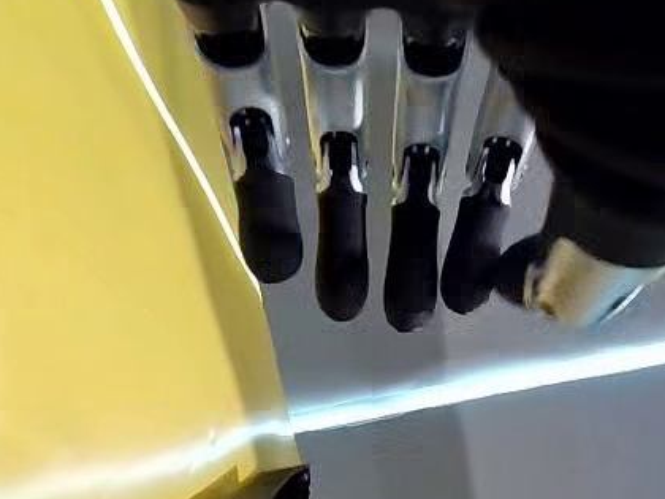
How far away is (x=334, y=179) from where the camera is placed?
14.2cm

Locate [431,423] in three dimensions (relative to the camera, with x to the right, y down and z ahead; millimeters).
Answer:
(194, 342, 921)

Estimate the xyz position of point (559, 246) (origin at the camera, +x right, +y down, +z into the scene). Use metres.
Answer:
(0.038, -0.001, 0.080)

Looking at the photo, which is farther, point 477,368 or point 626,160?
point 477,368

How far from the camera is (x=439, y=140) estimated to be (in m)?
0.13

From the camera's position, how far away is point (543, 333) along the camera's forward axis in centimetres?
90.0

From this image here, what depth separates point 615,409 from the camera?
911mm

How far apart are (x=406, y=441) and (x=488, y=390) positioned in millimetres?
191

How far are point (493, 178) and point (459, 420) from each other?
0.90 meters

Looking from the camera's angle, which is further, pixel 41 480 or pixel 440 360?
pixel 440 360

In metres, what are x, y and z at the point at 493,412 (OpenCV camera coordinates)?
(0.317, 0.322, 0.917)

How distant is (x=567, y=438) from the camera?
36.22 inches

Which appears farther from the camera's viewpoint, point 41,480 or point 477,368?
point 477,368

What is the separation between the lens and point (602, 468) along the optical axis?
0.93 metres

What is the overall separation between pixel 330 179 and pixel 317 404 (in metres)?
0.84

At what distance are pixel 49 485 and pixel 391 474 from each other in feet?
2.84

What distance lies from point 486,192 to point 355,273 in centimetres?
4.2

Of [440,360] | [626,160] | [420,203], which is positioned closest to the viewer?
[626,160]

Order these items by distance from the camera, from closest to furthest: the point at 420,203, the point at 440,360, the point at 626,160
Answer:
the point at 626,160 < the point at 420,203 < the point at 440,360

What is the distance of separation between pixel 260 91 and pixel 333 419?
87.5 cm

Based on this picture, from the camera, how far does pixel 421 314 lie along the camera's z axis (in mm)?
134

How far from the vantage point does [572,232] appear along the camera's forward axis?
0.07 m

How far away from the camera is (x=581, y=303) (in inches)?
3.50
